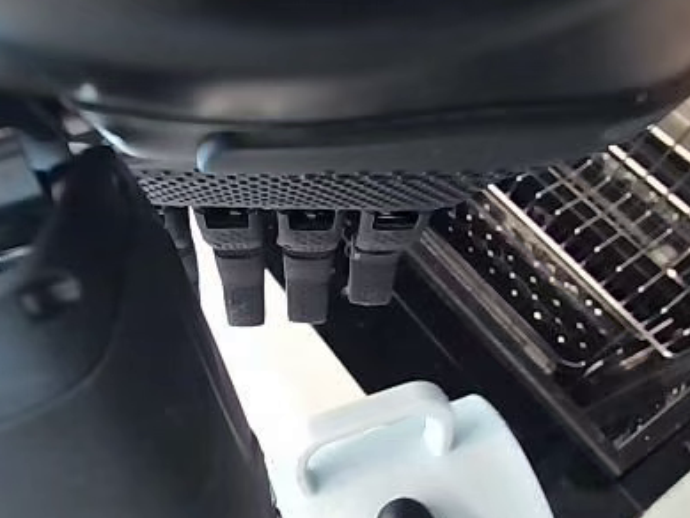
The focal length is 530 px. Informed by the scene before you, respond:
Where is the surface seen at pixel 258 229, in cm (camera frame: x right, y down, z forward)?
(-2.5, -0.8, 14.9)

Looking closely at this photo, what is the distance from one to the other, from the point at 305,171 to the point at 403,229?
3.42 inches

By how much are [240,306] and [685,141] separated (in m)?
0.470

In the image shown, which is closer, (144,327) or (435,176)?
(144,327)

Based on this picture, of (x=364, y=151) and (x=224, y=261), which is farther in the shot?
(x=224, y=261)

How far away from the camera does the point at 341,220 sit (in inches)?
5.87

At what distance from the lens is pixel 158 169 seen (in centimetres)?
7.5

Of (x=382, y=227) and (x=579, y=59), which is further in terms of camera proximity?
(x=382, y=227)

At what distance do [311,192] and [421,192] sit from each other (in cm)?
2.0

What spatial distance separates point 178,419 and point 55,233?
25 millimetres

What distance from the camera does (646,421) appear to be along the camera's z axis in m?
0.387

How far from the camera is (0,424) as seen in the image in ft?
0.145

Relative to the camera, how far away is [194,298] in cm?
6.7

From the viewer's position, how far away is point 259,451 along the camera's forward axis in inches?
3.25

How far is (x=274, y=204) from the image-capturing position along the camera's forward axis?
9.4 centimetres

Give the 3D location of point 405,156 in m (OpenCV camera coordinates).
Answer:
(0.007, -0.011, 0.062)

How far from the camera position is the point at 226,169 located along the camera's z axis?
0.194 feet
